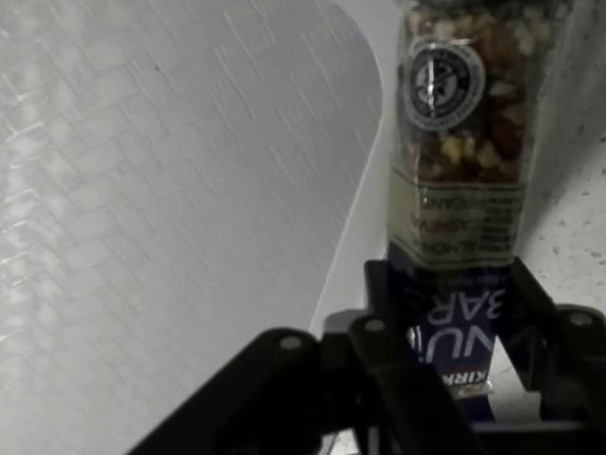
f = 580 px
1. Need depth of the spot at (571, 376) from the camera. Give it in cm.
10.3 cm
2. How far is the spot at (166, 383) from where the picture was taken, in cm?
23.0 cm
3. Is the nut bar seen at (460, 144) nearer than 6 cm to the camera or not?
no
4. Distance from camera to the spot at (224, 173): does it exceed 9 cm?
yes
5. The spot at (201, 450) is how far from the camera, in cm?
9.0 cm
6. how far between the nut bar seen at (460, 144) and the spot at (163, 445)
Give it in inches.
3.4 in
